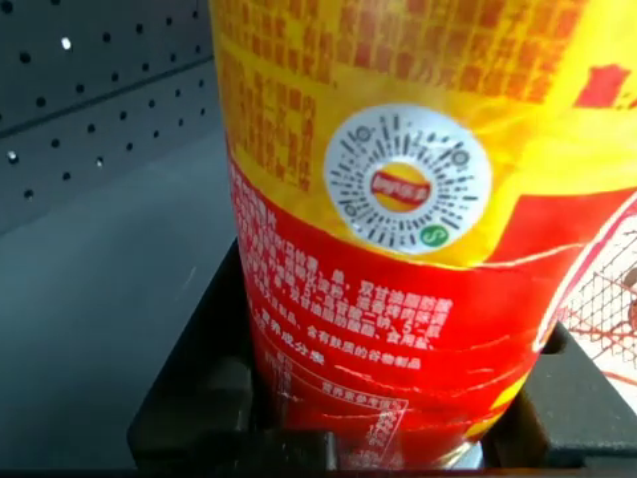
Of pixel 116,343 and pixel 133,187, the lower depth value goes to pixel 116,343.
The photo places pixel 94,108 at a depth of 27.8 centimeters.
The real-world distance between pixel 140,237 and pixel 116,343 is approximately 7.6 centimeters.
